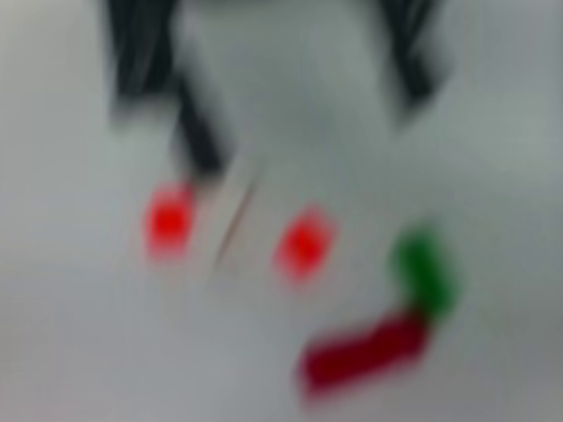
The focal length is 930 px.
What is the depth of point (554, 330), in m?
0.39
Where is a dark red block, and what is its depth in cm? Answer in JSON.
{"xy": [339, 360], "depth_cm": 36.9}
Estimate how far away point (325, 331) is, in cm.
37.4
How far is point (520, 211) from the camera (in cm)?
40.7
